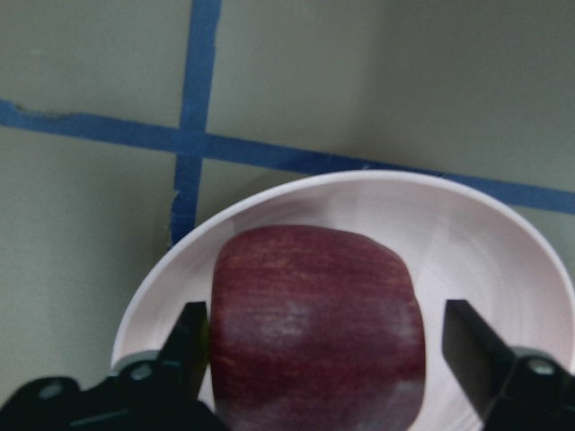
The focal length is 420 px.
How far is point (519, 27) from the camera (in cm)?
15.0
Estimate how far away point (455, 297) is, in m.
0.19
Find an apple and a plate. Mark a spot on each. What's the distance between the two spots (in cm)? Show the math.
Apple: pixel (318, 345), depth ≈ 10.9 cm
Plate: pixel (465, 247), depth ≈ 17.3 cm
Offset across the image ≈ 6.7 cm
Depth offset = 17.3 − 10.9 = 6.4 cm
Total distance = √(offset across the image² + depth offset²) = √(6.7² + 6.4²) = 9.3 cm
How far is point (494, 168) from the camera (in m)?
0.17
